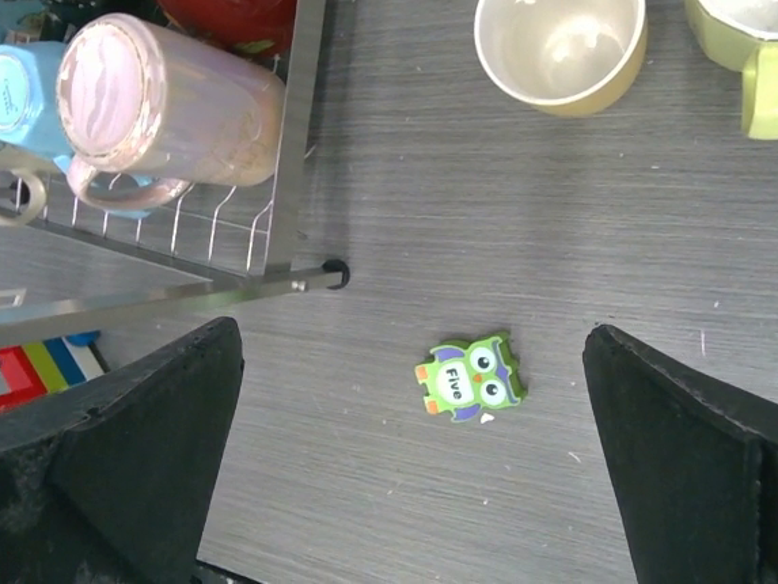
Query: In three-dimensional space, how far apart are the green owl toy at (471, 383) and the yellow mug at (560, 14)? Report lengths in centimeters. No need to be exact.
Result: roughly 25cm
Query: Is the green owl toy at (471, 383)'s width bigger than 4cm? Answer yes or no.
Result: Yes
